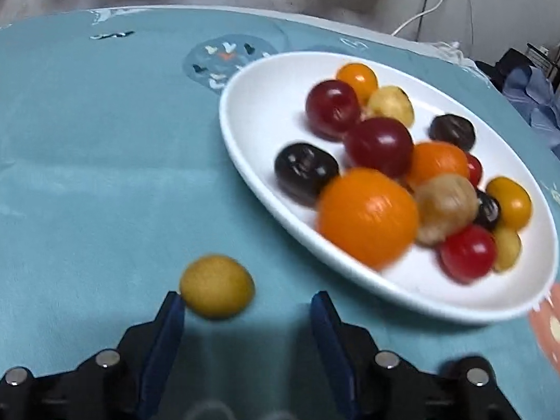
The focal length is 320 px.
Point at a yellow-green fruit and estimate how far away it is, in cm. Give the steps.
Pixel: (214, 286)
Endpoints: (192, 262), (240, 311)
Apparent size = √((240 − 192)² + (311 − 262)²) = 69 px
Actual size ≈ 2.6 cm
Depth = focal length × actual size ÷ apparent size = 320 × 2.6 ÷ 69 = 12.1 cm
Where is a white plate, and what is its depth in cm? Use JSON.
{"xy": [261, 105], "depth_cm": 20.4}
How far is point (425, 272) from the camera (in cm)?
14.5
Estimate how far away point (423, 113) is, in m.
0.255
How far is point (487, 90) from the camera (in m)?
0.356
